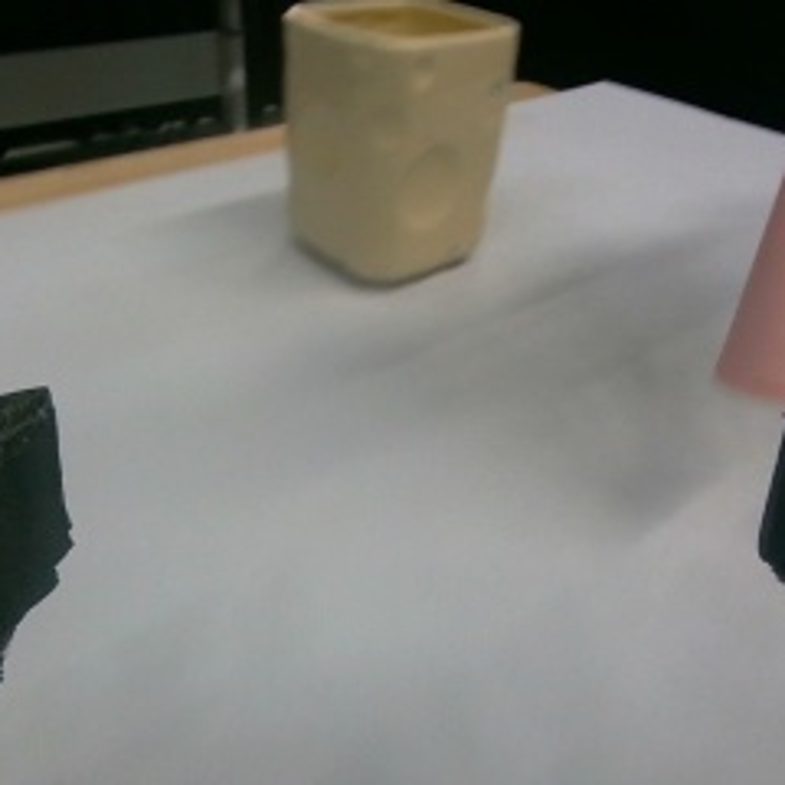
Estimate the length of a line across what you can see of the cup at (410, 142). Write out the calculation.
Real span ≈ 9.7 cm
Endpoints: (289, 142), (498, 142)
Span in pixels = 498 − 289 = 209 px
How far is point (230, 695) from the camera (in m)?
0.18
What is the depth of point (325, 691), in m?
0.18
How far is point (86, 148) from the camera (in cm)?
200.4
